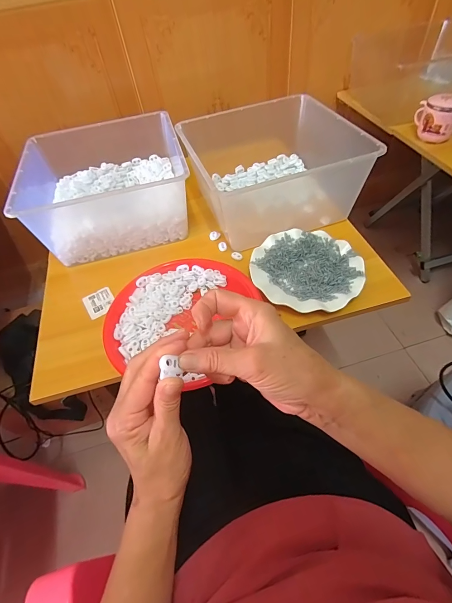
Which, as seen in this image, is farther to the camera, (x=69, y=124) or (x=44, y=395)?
(x=69, y=124)

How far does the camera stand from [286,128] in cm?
71.9

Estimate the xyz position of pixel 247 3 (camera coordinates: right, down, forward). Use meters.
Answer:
(0.052, -0.716, 0.762)

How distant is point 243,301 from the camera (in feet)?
0.862

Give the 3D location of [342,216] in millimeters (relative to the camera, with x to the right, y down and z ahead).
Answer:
(227, -165, 619)

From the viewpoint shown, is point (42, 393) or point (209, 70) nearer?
point (42, 393)

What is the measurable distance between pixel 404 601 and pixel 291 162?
72.9 cm

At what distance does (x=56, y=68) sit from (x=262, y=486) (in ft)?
3.220

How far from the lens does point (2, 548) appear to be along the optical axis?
748 millimetres

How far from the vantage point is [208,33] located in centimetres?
79.4

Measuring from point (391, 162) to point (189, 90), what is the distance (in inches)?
27.23

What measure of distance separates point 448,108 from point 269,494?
0.861m

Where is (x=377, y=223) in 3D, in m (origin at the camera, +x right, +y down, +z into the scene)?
(0.598, -0.306, 1.248)

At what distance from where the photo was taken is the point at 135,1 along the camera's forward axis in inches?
27.76

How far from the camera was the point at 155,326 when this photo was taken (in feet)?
1.625

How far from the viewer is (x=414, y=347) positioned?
96.5 centimetres

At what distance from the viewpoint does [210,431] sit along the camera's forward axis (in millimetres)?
451

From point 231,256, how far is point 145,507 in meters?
0.424

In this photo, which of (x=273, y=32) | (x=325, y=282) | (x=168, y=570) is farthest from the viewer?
(x=273, y=32)

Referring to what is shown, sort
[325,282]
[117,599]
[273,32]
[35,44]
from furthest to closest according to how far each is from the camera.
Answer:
[273,32] → [35,44] → [325,282] → [117,599]

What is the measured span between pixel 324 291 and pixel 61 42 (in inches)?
31.82

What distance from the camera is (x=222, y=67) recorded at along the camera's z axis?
0.857 m
